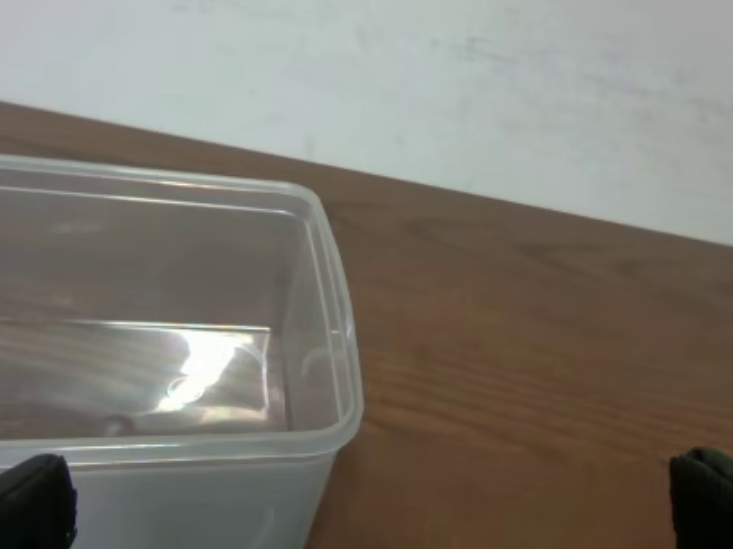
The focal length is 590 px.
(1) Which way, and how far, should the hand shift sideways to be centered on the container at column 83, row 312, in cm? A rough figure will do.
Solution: Left 18 cm.
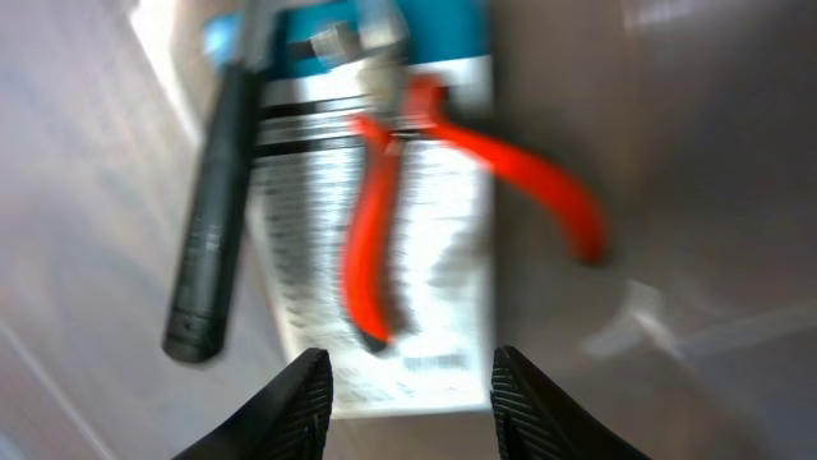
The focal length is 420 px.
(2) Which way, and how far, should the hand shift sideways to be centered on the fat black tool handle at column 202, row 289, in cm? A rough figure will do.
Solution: Left 6 cm.
